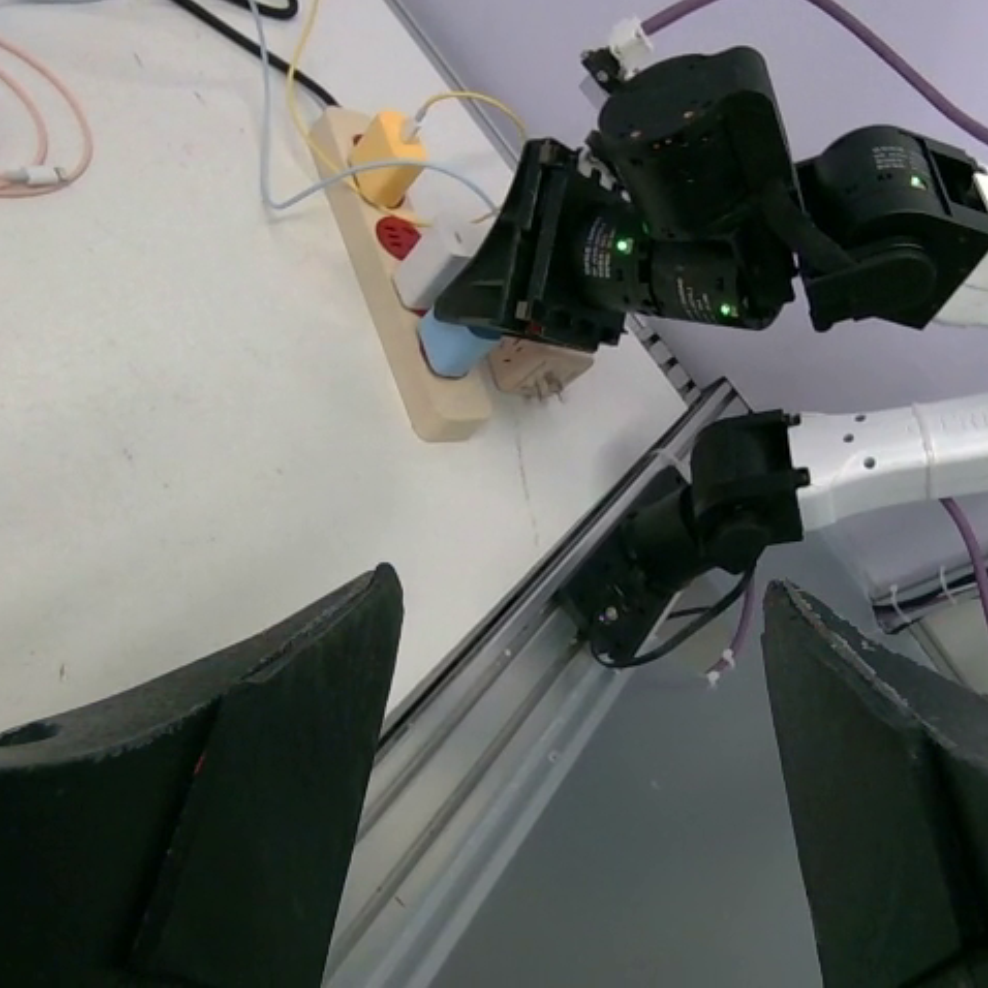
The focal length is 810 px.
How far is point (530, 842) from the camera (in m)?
0.444
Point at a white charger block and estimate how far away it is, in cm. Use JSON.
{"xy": [447, 244], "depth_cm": 48.8}
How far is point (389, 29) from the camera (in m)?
0.702
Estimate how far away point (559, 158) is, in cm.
41.3
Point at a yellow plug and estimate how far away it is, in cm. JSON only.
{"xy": [383, 187], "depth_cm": 53.2}
